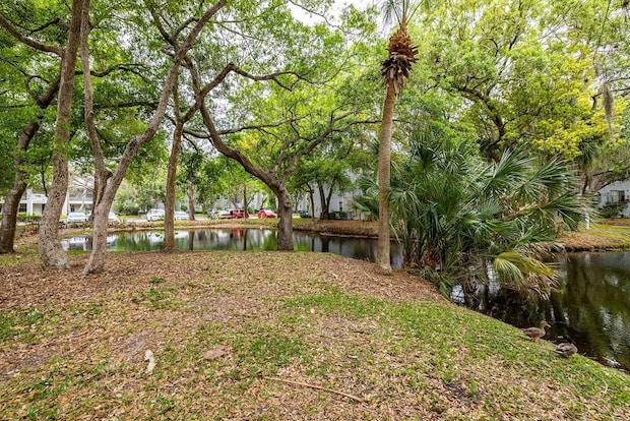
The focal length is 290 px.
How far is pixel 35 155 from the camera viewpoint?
6.43 m

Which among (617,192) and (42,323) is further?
(617,192)

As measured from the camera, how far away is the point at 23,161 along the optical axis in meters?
7.33

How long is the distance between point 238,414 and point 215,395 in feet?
1.10

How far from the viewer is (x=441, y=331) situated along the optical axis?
4131mm

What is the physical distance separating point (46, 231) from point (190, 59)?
562 cm

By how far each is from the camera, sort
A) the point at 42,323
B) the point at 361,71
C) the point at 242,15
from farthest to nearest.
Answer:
the point at 361,71
the point at 242,15
the point at 42,323

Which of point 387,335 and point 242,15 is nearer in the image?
point 387,335

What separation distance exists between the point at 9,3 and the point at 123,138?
4079 mm

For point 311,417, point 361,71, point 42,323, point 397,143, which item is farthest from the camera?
point 397,143

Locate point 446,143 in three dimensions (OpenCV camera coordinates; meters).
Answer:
(3.22, -1.63, 7.05)

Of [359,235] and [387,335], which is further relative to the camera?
[359,235]

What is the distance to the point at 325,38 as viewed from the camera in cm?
824

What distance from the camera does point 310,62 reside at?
8499mm

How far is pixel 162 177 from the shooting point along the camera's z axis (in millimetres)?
33471

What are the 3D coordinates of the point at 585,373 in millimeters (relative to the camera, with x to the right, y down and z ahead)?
(3154, 1896, 3349)

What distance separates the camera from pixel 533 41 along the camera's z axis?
12481 mm

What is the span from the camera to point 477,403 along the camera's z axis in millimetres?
2702

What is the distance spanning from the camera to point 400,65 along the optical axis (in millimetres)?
6700

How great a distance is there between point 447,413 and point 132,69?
36.0 ft

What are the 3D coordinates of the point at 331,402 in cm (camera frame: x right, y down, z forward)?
(15, 174, 263)

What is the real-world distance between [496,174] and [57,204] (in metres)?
9.28

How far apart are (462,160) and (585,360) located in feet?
14.4
